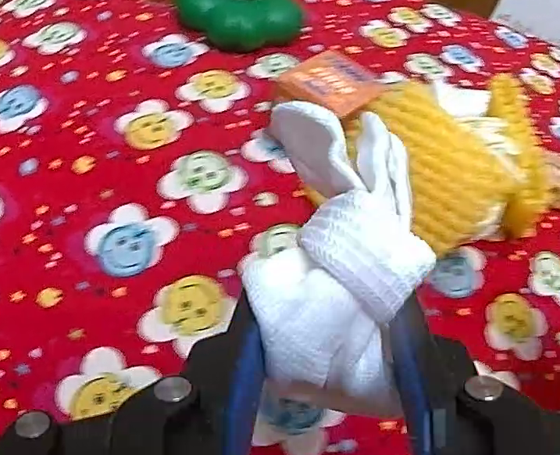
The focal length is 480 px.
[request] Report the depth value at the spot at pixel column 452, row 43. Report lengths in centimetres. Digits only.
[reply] 38.7
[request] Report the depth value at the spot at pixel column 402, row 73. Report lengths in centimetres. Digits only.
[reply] 33.6
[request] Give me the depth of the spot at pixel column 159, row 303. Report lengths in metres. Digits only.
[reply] 0.199
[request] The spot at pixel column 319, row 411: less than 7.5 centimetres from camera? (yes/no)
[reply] no
